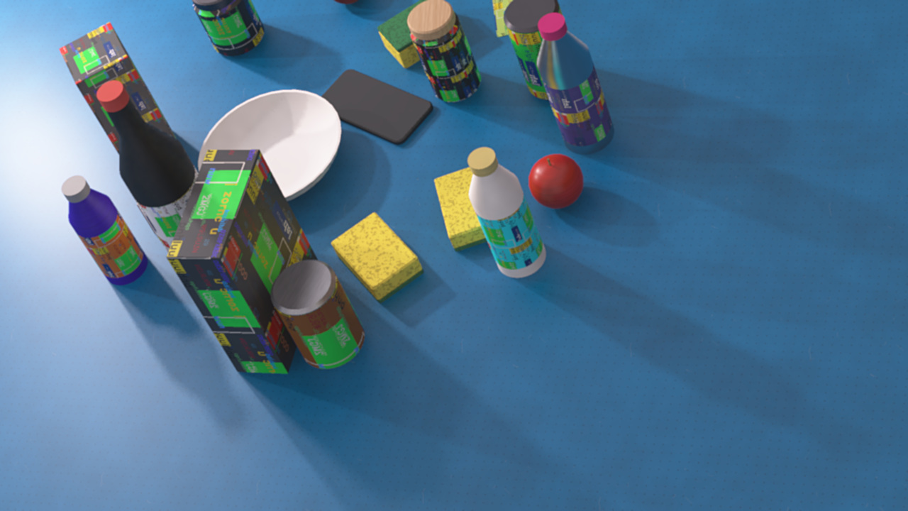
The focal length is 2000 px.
object width the bottle at pixel (103, 232) = 5 cm.
more remote of the box at pixel (239, 257) and the phone at pixel (377, 106) = The phone.
